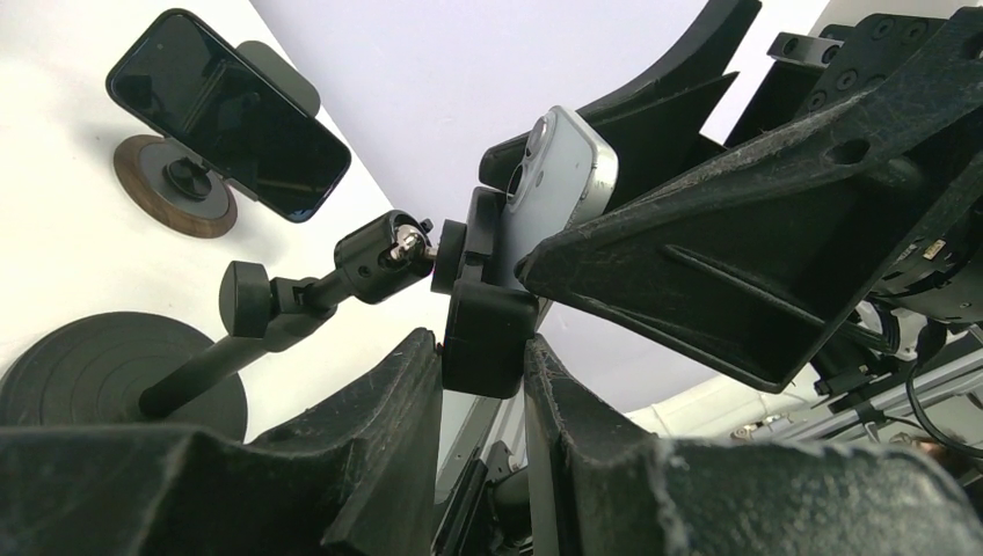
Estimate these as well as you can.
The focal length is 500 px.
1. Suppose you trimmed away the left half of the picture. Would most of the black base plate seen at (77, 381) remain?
no
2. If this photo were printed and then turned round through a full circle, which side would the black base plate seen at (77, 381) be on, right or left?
left
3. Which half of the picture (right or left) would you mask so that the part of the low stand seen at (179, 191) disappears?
left
